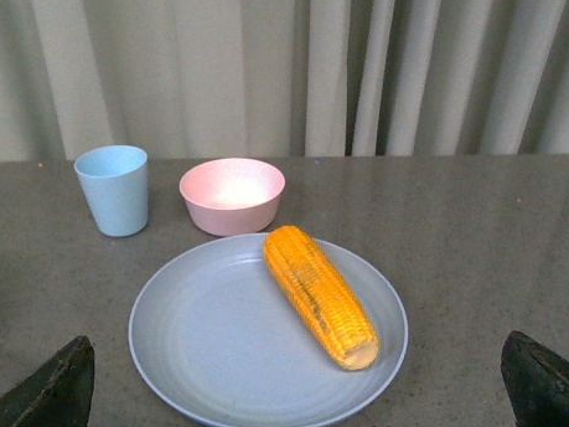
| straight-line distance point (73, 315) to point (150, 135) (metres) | 0.365 |
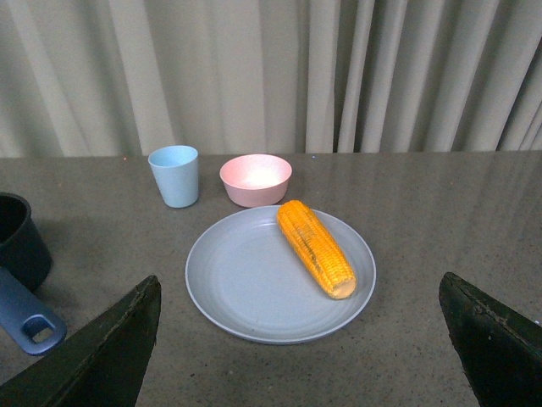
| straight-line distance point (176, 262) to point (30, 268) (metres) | 0.170 |
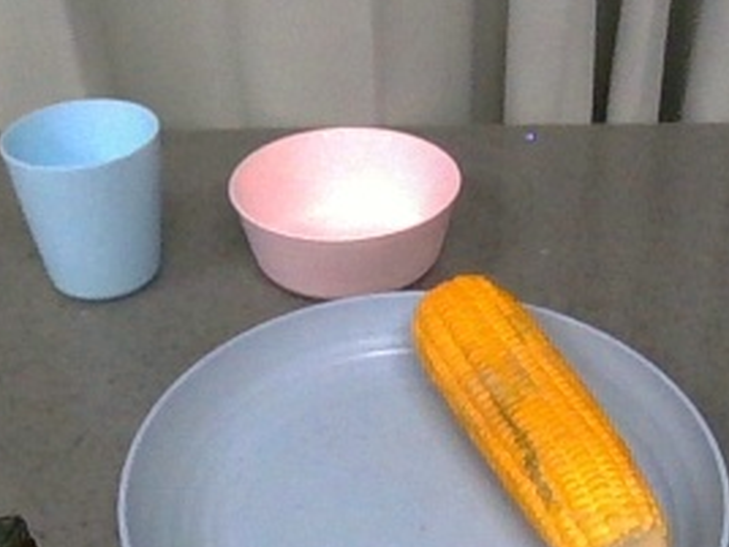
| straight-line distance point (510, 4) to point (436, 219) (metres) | 0.214 |
